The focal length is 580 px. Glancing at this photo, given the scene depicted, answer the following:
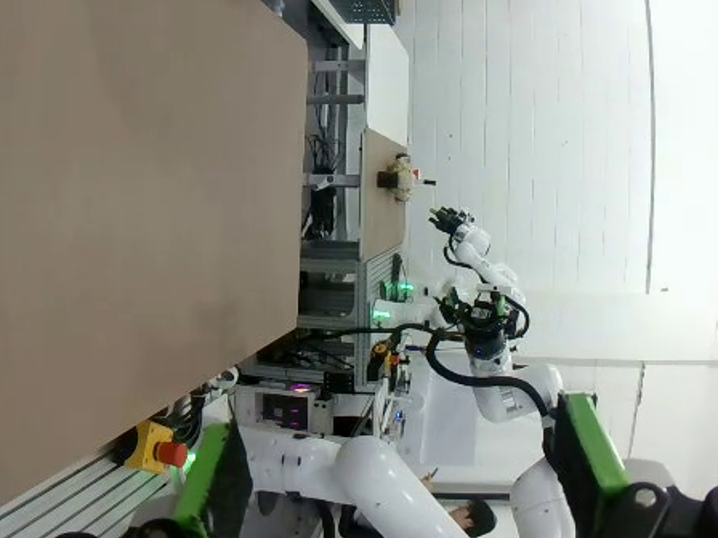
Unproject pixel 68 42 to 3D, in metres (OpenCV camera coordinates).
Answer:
(-0.274, -0.209, 0.467)

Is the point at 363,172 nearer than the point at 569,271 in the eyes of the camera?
Yes

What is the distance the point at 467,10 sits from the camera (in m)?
4.257

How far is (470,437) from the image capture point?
2695mm

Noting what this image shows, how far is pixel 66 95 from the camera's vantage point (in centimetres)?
47.9

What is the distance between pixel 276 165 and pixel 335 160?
2.742 meters

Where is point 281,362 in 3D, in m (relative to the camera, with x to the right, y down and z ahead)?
(-0.413, 0.495, 3.018)

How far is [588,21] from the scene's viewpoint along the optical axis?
4.003 m

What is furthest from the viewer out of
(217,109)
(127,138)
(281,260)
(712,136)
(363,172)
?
(712,136)

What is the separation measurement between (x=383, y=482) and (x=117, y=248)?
56.0cm

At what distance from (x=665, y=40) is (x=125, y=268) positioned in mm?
4544

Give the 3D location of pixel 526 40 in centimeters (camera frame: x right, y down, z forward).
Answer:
(129.6, -178.6, 415.4)

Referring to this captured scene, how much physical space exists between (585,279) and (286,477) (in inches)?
147.27

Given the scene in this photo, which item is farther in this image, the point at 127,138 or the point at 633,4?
the point at 633,4

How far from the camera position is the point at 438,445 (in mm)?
2698

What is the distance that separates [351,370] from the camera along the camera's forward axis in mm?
2832

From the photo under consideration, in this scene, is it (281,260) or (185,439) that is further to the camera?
(281,260)

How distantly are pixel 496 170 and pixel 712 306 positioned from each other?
6.662ft

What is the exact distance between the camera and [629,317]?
13.538ft

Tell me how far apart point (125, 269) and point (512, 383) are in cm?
77.8

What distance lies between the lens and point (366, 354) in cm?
272.4

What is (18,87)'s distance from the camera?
0.416 metres

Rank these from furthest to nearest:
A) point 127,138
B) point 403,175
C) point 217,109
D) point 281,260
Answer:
point 403,175
point 281,260
point 217,109
point 127,138
